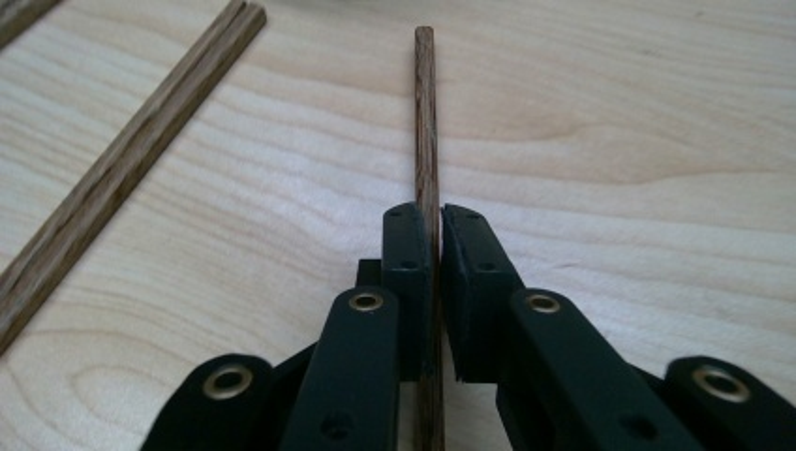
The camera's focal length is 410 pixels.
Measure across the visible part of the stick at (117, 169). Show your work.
Physical size ≈ 1.4 cm
Edges: (101, 156), (136, 185)
Size in pixels = sqrt((136 - 101)^2 + (185 - 156)^2) = 45 px
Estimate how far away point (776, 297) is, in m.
0.112
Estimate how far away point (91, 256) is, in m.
0.117
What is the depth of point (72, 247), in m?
0.115
